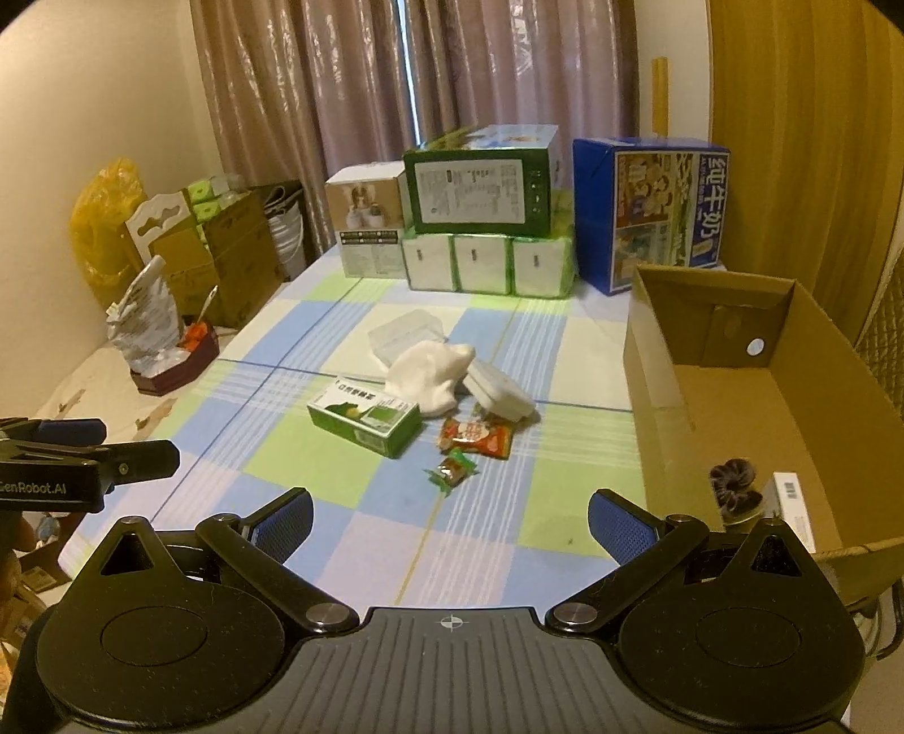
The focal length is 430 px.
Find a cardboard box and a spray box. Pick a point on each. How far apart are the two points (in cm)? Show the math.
Cardboard box: at (648, 200), depth: about 51.7 cm
Spray box: at (372, 419), depth: about 41.7 cm
Gap in the image plane: about 47.1 cm
Depth gap = 51.7 - 41.7 = 10.0 cm
Distance = sqrt(gap in the image plane^2 + depth gap^2) = sqrt(47.1^2 + 10.0^2) = 48.1 cm
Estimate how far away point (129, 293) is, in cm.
95.4
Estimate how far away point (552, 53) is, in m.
1.086
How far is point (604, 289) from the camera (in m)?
0.598
